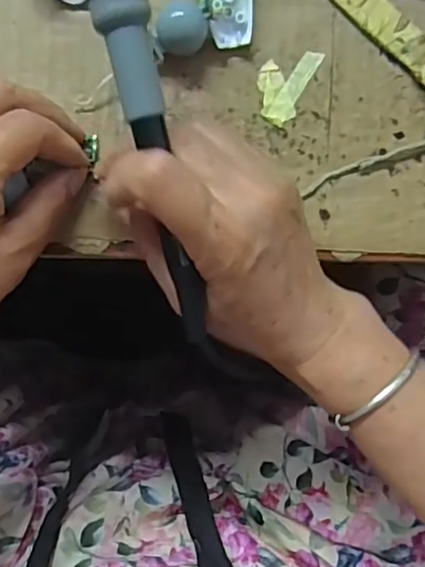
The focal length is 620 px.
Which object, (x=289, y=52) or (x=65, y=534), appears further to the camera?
(x=65, y=534)

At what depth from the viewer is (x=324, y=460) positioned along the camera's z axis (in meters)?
0.400

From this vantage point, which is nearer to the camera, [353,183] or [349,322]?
[349,322]

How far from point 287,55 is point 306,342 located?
0.497ft

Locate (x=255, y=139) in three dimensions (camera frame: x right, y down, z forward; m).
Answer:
(0.022, -0.074, 0.328)

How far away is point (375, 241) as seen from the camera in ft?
1.078

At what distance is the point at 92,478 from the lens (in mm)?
440

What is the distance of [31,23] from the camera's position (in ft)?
1.055

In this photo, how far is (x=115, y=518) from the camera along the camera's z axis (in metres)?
0.389

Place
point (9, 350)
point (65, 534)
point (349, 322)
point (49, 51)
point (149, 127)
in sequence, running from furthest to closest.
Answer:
point (9, 350)
point (65, 534)
point (49, 51)
point (349, 322)
point (149, 127)

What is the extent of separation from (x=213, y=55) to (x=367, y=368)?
17.5 cm

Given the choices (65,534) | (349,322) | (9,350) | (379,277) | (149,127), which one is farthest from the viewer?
(9,350)

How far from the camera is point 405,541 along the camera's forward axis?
1.219 feet

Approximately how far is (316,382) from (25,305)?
1.334 ft

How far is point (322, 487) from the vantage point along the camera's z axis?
39.4 centimetres

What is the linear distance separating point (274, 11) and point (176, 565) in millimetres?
315

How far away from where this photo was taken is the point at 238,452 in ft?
1.502

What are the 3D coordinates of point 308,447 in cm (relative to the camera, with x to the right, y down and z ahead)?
(6.5, 11.1, 41.1)

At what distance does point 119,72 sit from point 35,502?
0.292m

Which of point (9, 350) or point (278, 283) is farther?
point (9, 350)

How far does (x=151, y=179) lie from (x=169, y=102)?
0.349ft

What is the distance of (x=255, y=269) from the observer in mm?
257

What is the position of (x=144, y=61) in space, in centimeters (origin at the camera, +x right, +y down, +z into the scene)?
(-2.6, -8.6, 24.9)
